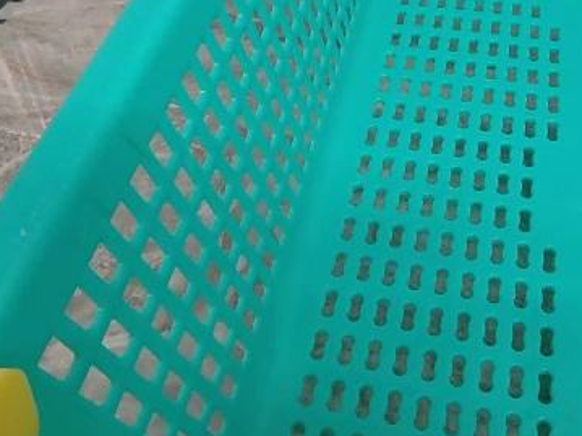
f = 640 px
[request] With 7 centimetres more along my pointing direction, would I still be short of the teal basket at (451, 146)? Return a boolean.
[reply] true
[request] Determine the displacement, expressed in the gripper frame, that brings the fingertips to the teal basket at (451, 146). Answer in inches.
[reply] 1.7 inches to the right, then 1.3 inches down, then 6.8 inches forward
